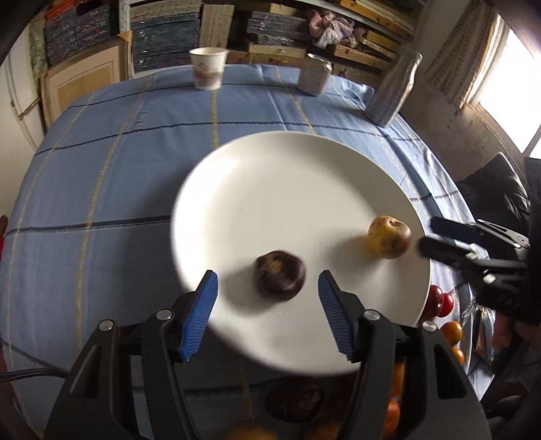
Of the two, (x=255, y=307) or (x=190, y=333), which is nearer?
(x=190, y=333)

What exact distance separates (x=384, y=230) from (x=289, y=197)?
0.10m

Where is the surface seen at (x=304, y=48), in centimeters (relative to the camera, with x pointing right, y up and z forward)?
(22.5, 106.5, 91.9)

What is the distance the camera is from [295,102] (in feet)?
1.18

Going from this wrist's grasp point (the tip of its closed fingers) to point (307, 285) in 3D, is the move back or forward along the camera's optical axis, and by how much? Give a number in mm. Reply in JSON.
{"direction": "forward", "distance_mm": 40}

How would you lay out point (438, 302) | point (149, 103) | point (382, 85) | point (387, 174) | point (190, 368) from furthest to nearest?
point (382, 85), point (149, 103), point (387, 174), point (438, 302), point (190, 368)

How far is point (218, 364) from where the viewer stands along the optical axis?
0.14m

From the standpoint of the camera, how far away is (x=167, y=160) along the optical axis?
0.23 meters

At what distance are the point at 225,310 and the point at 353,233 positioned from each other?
0.15 meters

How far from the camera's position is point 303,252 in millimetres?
186

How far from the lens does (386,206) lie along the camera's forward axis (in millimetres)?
224

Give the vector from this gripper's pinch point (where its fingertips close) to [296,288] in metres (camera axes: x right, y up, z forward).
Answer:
(0.021, -0.013, 0.016)

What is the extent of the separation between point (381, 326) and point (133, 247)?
0.20 metres

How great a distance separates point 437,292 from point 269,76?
0.53 metres

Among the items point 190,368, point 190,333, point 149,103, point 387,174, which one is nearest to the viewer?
point 190,333

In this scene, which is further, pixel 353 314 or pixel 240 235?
pixel 240 235

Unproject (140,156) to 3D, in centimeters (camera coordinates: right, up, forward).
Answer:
(-16.6, 8.8, 22.7)

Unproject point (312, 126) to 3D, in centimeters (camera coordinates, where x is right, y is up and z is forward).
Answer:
(7.7, 16.6, 32.2)

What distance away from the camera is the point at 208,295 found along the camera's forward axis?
0.329 feet

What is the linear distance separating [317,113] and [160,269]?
365 millimetres

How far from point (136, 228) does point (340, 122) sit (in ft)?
1.24

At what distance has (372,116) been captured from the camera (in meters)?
0.39

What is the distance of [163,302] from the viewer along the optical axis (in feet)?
0.50

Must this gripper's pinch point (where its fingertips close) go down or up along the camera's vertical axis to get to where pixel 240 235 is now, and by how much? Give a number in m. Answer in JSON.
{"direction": "up", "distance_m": 0.024}

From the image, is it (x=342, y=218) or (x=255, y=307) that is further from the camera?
(x=342, y=218)

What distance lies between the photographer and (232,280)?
0.16 m

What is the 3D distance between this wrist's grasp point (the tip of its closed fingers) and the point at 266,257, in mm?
26
